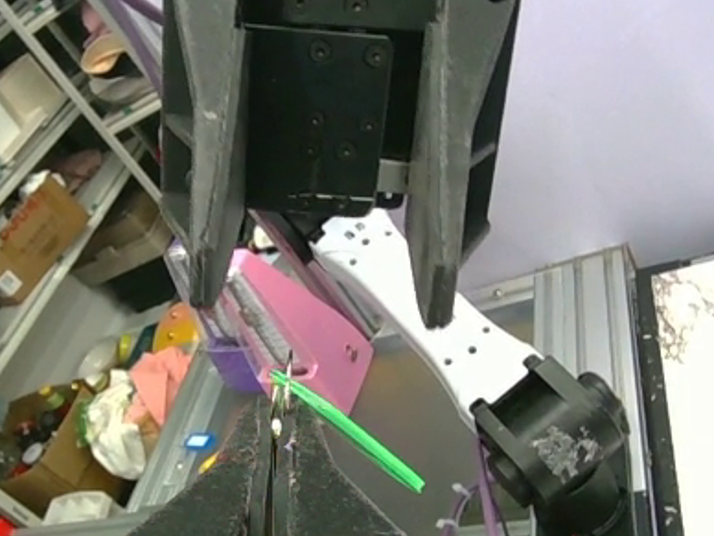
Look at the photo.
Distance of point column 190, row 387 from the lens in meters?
Roughly 0.961 m.
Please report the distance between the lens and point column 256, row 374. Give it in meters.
I'd say 0.799 m.
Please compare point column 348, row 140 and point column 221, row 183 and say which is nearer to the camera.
Closer: point column 221, row 183
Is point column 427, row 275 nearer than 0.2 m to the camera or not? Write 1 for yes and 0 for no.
1
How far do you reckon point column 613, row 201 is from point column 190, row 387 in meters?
About 0.578 m apart.
